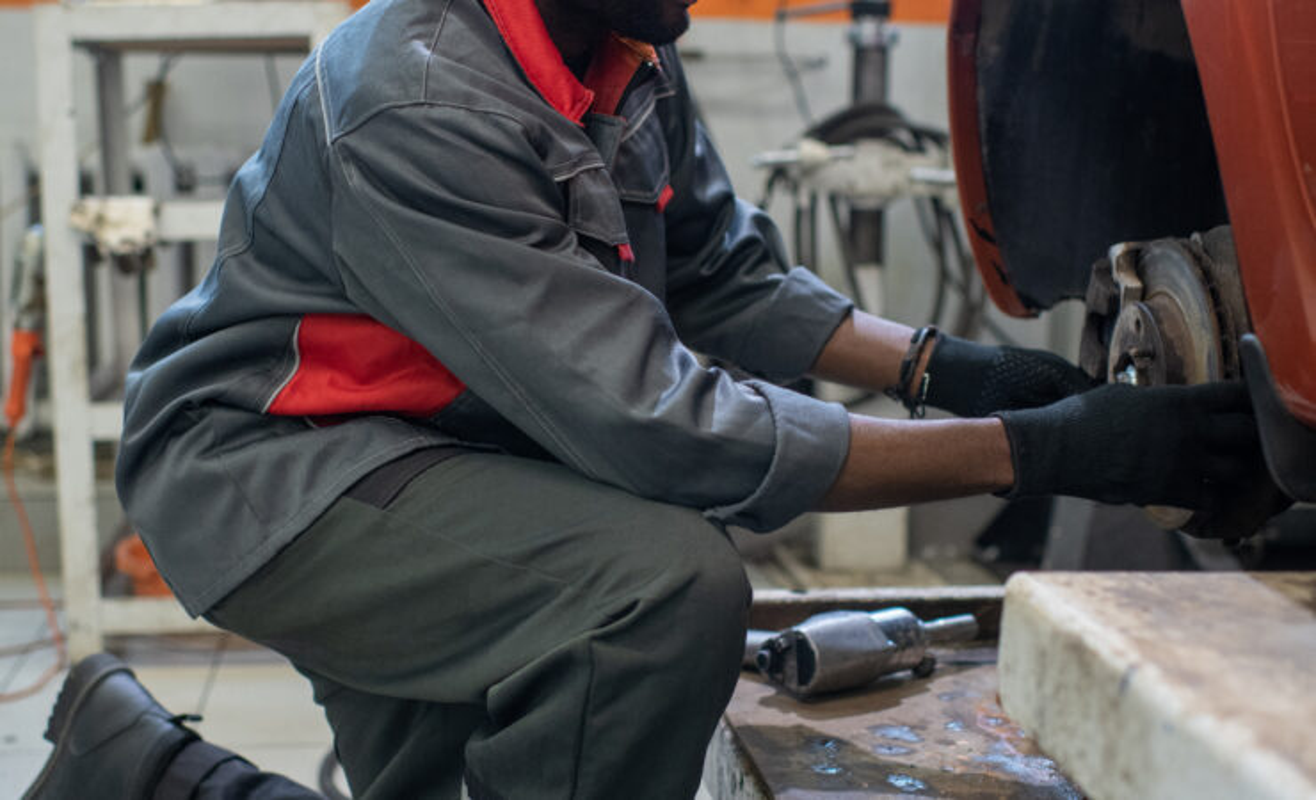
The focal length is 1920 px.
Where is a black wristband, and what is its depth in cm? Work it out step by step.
Location: (909, 374)
Edges: (909, 416), (923, 326)
Apparent size = √((923 - 909)² + (416 - 326)²) = 91 px
Real size ≈ 8.6 cm
Distance = focal length × real size / apparent size = 1920 × 8.6 / 91 = 181.5 cm
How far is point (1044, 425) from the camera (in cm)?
143.2
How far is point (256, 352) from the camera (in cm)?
155.6
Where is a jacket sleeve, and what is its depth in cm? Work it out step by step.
Location: (559, 322)
Edges: (335, 144), (801, 511)
Apparent size = √((801 - 335)² + (511 - 144)²) = 593 px
Real size ≈ 43.7 cm
Distance = focal length × real size / apparent size = 1920 × 43.7 / 593 = 141.5 cm
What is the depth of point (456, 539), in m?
1.448
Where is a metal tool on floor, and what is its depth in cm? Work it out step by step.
Location: (852, 648)
Edges: (746, 664), (977, 632)
Apparent size = √((977 - 746)² + (664 - 632)²) = 233 px
Real size ≈ 20.8 cm
Distance = focal length × real size / apparent size = 1920 × 20.8 / 233 = 171.4 cm
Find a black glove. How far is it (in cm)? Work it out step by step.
Location: (1139, 447)
Edges: (1011, 450), (1259, 440)
Apparent size = √((1259 - 1011)² + (450 - 440)²) = 248 px
Real size ≈ 18.5 cm
Distance = focal length × real size / apparent size = 1920 × 18.5 / 248 = 143.2 cm
